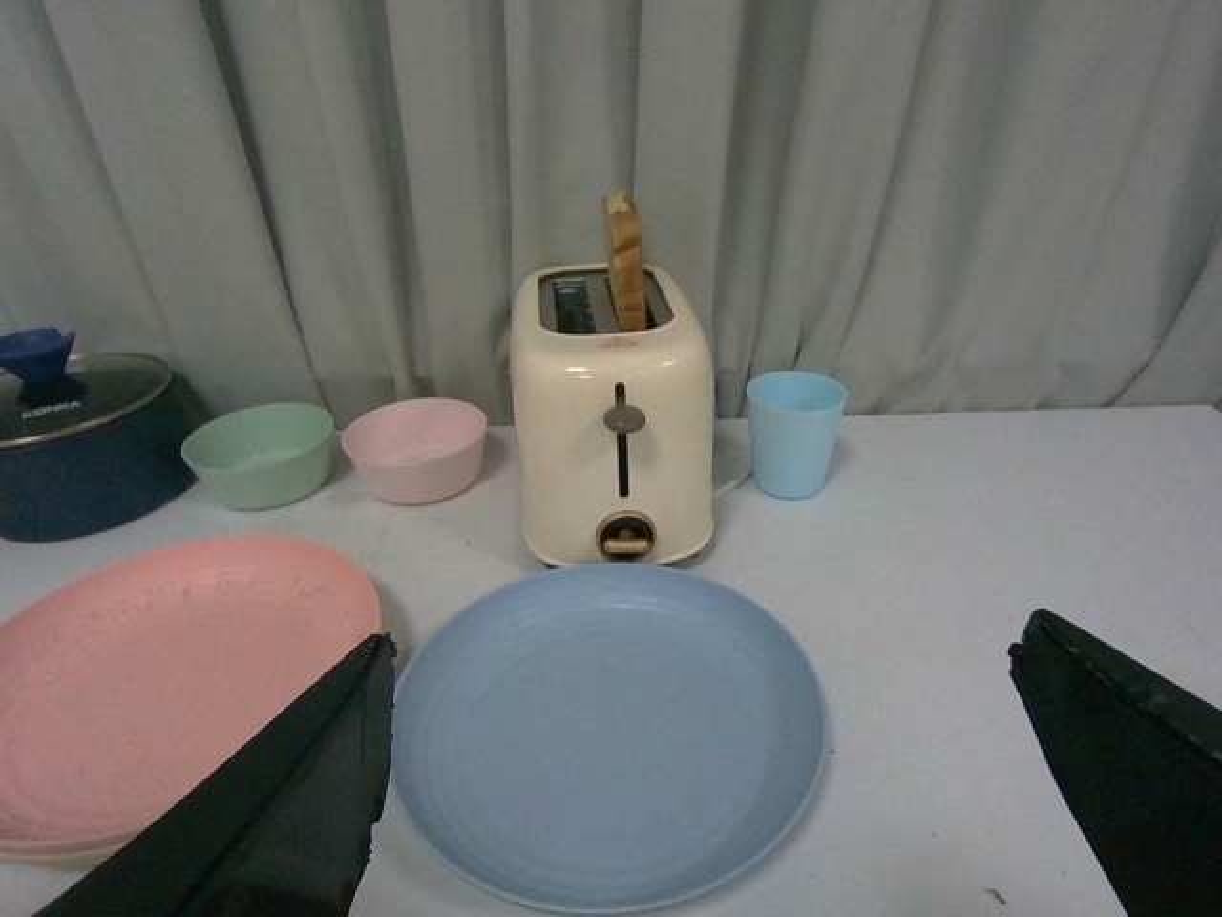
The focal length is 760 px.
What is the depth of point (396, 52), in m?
0.535
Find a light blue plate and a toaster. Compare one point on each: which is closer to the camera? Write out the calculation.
Light blue plate: pixel (608, 726), depth ≈ 41.3 cm
Toaster: pixel (613, 405), depth ≈ 45.6 cm
Comparison: 41.3 < 45.6
Answer: light blue plate
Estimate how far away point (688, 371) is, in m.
0.466
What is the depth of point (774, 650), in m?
0.437
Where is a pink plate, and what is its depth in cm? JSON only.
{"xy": [142, 673], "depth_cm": 45.6}
